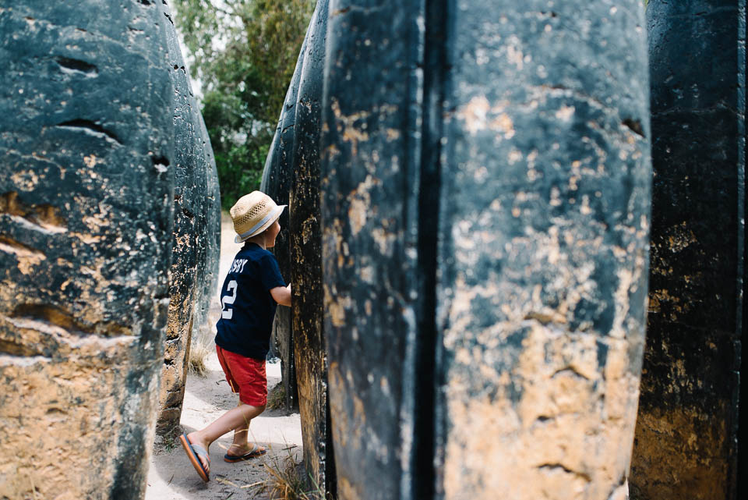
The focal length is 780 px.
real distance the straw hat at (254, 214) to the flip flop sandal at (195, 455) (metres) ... 0.86
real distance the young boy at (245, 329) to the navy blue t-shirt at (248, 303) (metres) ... 0.10
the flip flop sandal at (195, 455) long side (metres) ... 0.19
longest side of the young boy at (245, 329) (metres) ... 1.05
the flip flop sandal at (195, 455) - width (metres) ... 0.07
